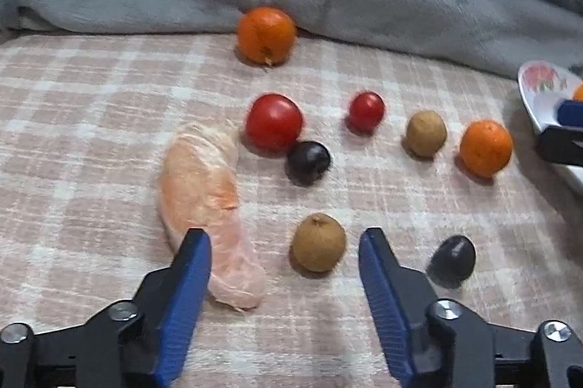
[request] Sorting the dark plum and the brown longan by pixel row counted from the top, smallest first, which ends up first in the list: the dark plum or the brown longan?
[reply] The dark plum.
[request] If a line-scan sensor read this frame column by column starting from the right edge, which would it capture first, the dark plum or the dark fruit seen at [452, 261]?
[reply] The dark fruit.
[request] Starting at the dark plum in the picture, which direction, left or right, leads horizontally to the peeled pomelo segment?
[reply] Left.
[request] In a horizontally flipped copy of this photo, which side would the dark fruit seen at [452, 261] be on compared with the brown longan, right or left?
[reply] Left.
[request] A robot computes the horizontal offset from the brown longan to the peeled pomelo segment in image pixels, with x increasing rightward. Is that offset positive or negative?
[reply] Negative.
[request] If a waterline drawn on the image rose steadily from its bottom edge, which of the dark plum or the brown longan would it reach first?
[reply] The brown longan.
